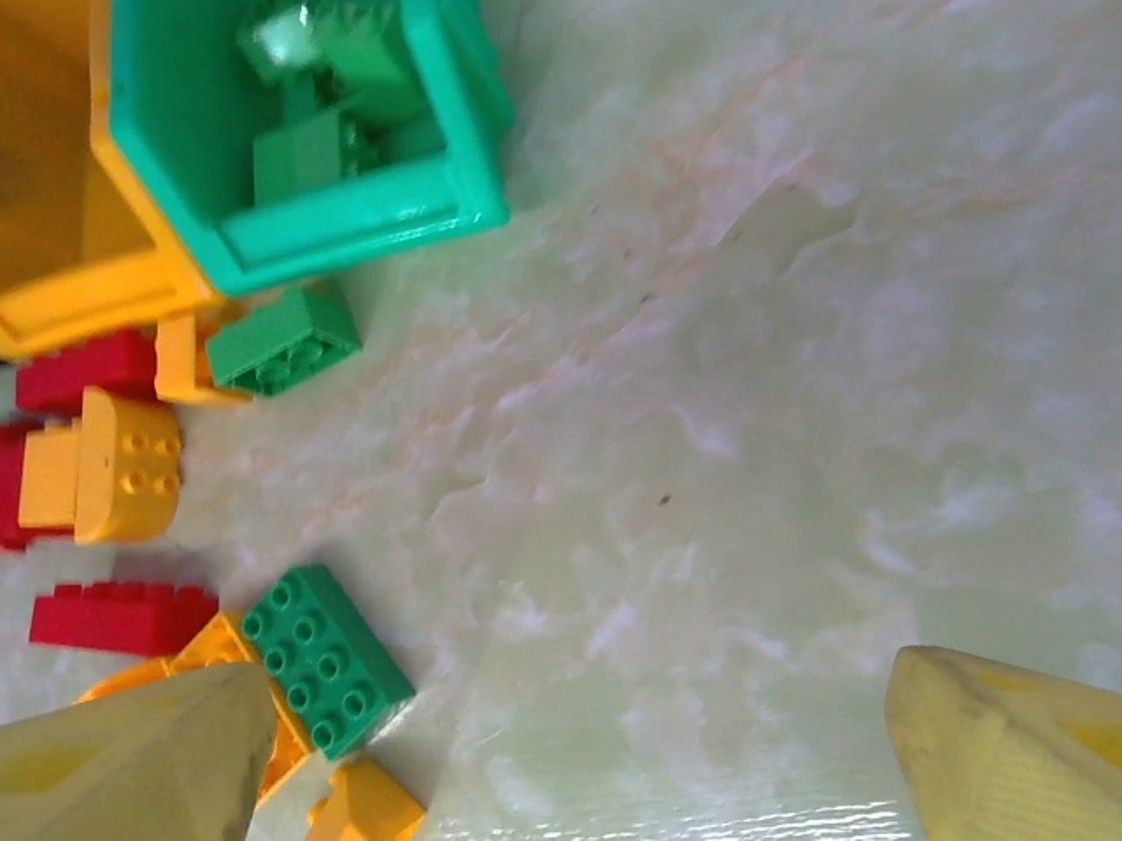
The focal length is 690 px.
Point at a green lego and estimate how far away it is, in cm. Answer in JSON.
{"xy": [340, 682], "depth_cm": 23.8}
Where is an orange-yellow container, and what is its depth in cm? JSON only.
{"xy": [88, 270], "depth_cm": 27.0}
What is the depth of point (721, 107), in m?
0.248
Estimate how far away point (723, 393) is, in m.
0.232
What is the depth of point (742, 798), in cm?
21.1
